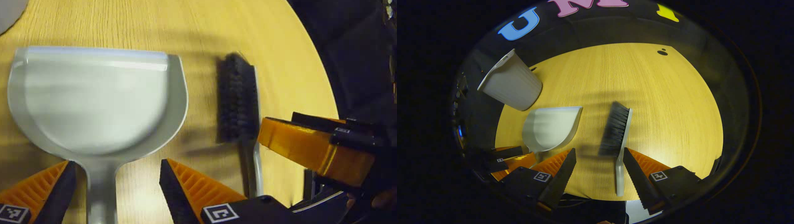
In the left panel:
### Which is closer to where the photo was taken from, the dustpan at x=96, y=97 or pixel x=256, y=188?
dustpan at x=96, y=97

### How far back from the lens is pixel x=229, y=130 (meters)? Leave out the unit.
0.250

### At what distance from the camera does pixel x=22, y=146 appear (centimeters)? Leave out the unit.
14.4

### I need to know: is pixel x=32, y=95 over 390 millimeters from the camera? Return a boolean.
False

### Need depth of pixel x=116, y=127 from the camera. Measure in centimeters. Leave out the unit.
19.7

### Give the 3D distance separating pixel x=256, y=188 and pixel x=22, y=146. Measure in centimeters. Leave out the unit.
26.8

